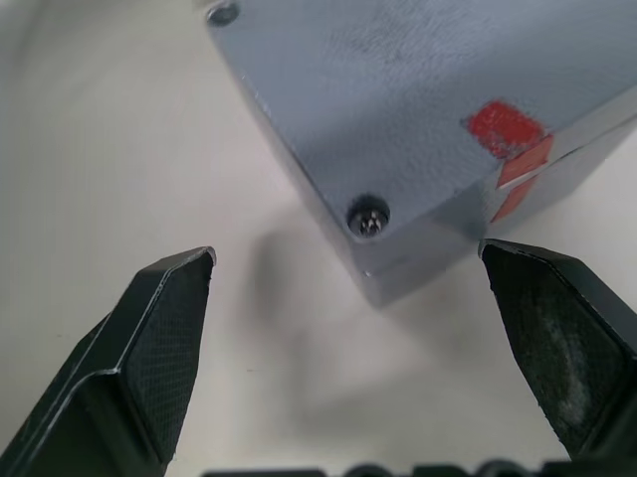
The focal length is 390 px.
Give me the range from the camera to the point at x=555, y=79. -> 0.074 m.
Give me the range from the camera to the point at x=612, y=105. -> 0.074 m.
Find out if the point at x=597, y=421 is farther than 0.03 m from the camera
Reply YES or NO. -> YES.
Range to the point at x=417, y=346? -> 0.114 m.
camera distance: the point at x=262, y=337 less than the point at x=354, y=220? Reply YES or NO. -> NO.
